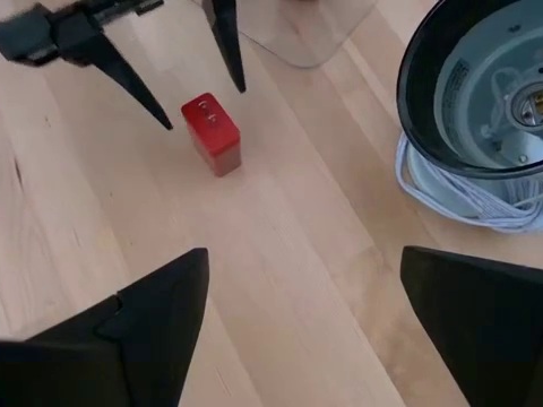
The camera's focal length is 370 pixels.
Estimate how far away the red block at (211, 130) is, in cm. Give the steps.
Physical span ~ 6.4 cm
Endpoints: (194, 100), (234, 168)
Span in pixels = sqrt((234 - 194)**2 + (168 - 100)**2) = 79 px
Distance = focal length * physical span / span in pixels = 370 * 6.4 / 79 = 30.0 cm
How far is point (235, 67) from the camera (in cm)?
26.1
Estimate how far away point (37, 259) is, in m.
0.290
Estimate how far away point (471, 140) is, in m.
0.274
